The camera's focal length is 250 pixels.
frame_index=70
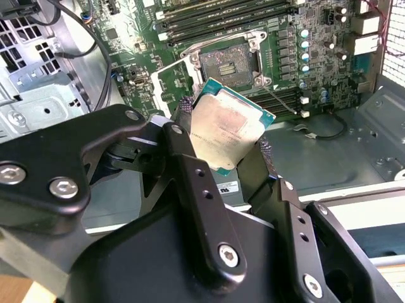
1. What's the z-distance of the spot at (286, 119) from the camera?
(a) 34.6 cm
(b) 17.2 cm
a
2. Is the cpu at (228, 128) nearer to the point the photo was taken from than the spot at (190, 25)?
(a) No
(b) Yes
b
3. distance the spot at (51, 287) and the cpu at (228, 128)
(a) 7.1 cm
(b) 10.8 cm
b
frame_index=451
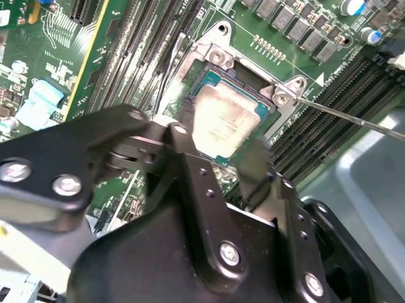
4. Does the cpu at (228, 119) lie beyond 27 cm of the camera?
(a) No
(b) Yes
a
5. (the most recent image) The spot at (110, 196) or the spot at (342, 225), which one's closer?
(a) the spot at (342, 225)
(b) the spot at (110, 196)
a
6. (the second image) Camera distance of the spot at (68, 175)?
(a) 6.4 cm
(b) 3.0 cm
a
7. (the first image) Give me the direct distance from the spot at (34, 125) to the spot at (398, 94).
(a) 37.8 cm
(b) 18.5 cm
a
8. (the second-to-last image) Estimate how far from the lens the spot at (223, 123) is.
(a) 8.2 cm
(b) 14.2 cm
b
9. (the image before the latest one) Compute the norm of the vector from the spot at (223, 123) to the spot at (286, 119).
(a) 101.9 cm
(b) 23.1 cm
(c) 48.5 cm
b
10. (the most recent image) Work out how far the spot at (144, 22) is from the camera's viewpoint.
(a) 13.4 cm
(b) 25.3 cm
a
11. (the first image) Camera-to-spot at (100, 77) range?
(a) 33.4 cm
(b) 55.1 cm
a
